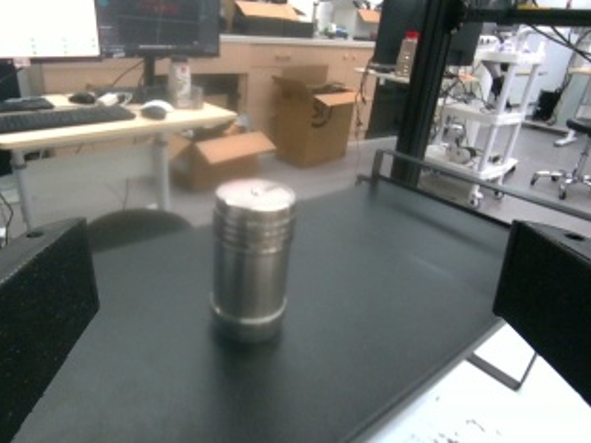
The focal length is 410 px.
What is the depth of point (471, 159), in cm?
258.8
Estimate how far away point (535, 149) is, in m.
3.65
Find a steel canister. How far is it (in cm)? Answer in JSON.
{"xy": [252, 257], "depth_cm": 19.6}
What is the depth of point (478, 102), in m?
2.66
